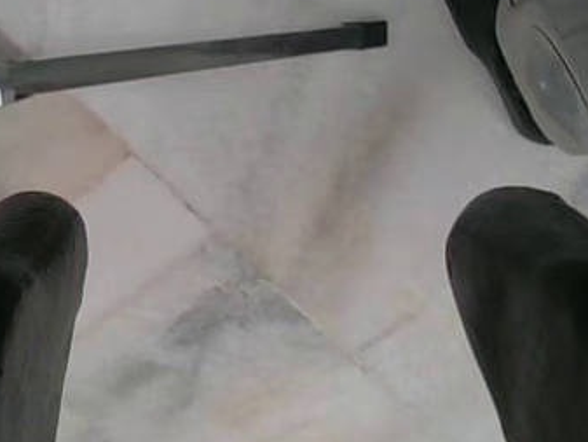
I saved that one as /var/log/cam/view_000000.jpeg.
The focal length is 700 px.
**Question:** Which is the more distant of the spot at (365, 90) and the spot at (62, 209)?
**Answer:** Looks like the spot at (365, 90).

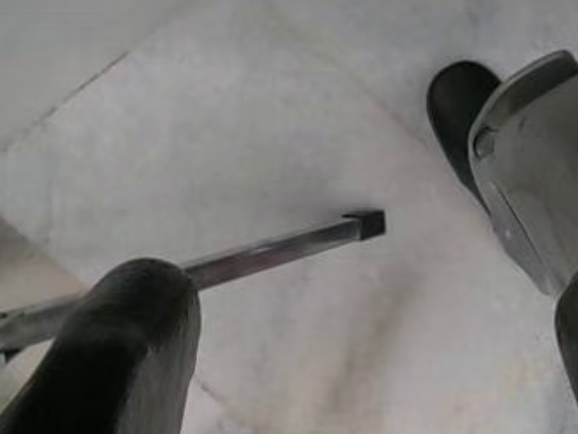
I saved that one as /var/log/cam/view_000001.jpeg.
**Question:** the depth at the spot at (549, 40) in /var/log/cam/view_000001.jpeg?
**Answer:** Roughly 0.568 m from the viewpoint.

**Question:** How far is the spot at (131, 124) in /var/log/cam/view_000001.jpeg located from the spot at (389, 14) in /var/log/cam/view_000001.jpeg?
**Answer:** I get 0.244 m.

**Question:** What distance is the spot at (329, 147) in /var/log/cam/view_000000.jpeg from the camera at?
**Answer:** Somewhere near 0.632 m.

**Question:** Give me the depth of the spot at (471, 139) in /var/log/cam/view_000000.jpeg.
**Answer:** The camera is 0.618 m from the spot at (471, 139) in /var/log/cam/view_000000.jpeg.

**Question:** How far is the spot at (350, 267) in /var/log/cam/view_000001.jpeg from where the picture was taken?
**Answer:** Roughly 0.625 m.

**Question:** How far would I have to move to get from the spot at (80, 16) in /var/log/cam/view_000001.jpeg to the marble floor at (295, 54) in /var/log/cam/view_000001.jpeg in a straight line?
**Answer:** The distance is about 0.190 m.

